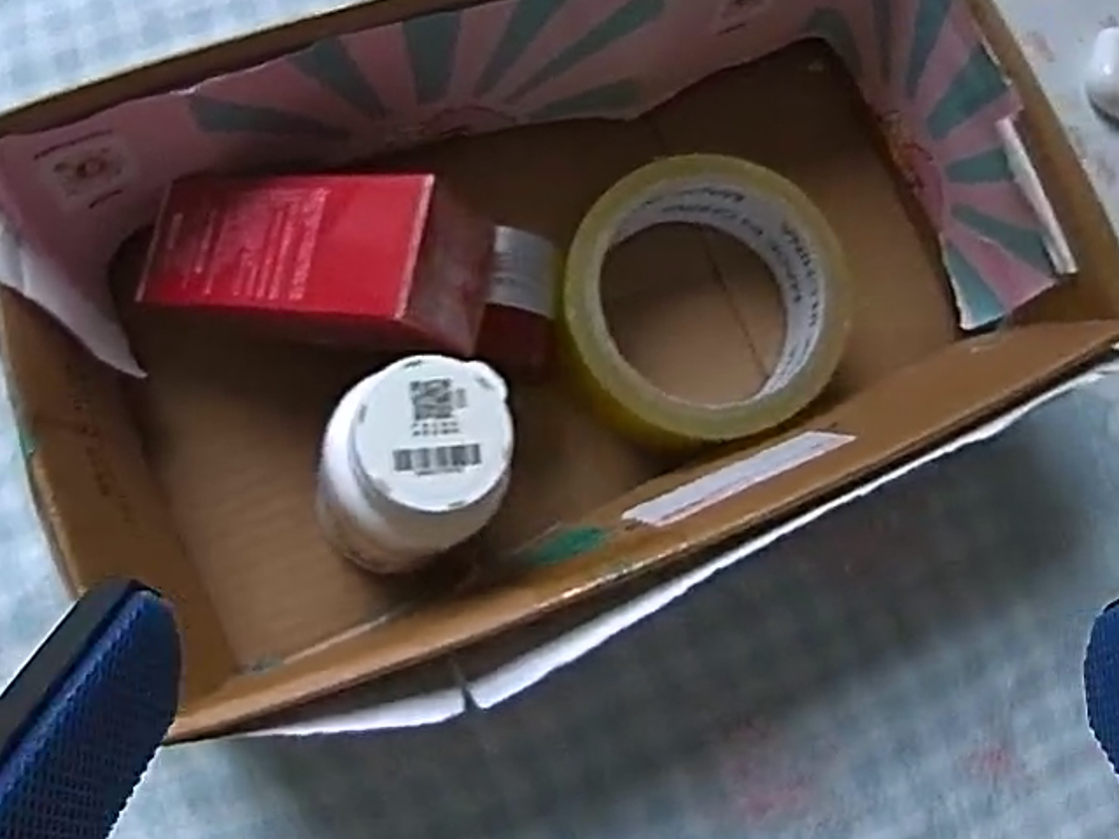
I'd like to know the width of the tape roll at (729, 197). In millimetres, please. About 96mm.
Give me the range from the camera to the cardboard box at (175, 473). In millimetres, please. Around 326mm.
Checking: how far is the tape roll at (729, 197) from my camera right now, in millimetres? 369mm from the camera.
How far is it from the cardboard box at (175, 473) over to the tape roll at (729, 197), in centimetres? approx 20.8cm
